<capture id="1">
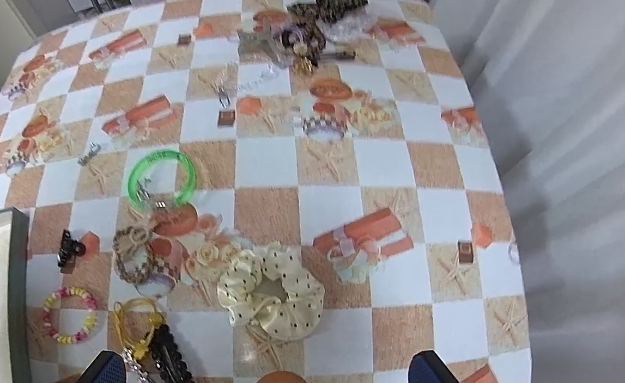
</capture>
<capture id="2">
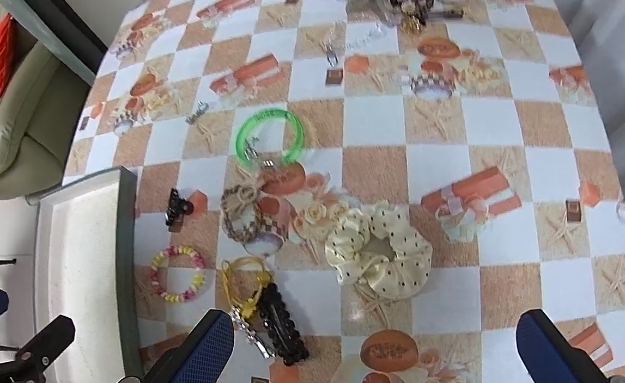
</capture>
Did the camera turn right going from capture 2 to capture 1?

yes

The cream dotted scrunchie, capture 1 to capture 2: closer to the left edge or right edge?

right edge

